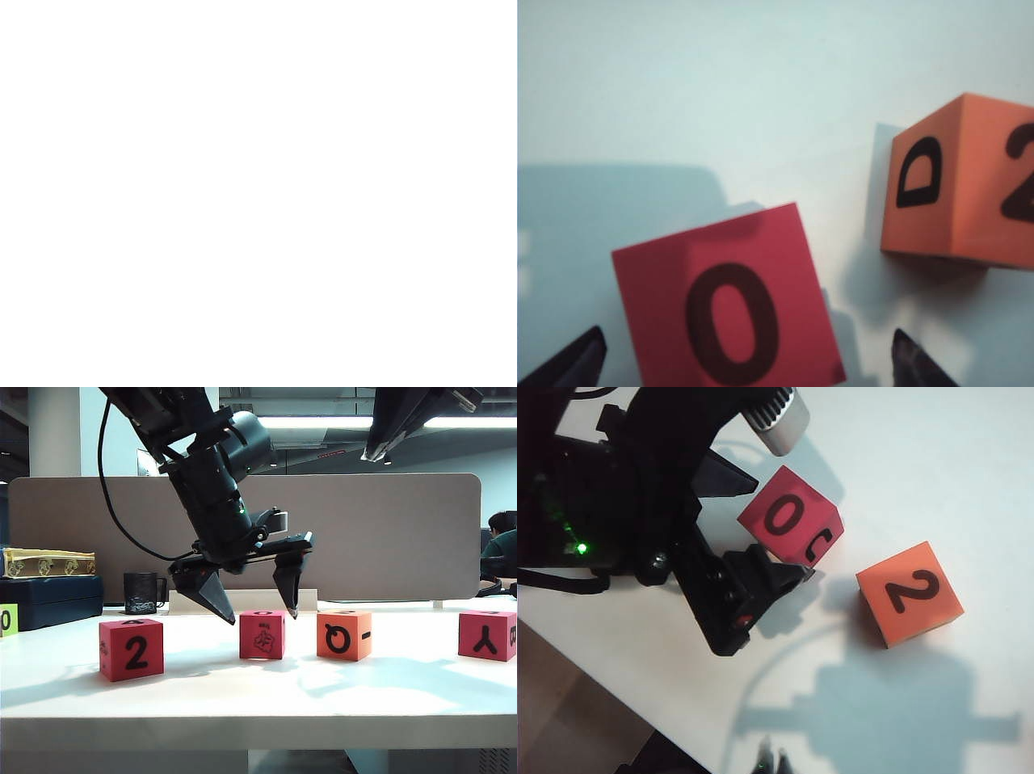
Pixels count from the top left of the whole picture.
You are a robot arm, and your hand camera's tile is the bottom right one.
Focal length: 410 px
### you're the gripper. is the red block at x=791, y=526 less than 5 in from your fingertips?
nope

